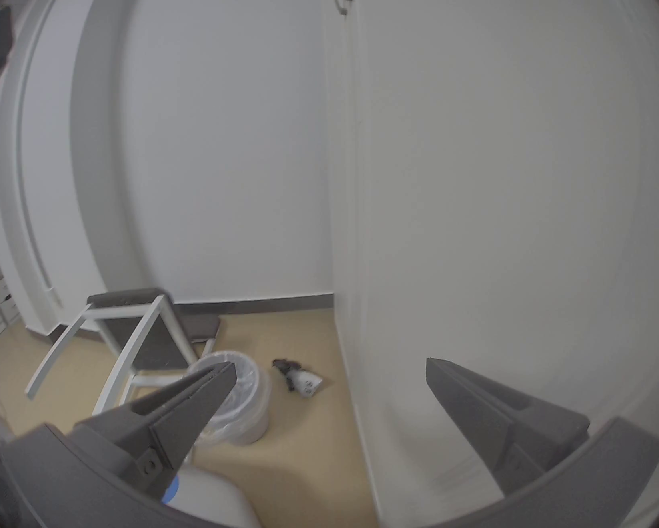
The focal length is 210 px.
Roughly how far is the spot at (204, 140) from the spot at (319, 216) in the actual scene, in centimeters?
60.9 cm

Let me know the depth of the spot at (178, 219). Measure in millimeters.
830 mm

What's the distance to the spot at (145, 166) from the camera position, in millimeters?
703 mm

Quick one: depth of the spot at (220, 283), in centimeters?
99.1 cm

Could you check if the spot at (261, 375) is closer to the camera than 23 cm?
no

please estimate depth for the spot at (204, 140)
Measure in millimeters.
712 mm

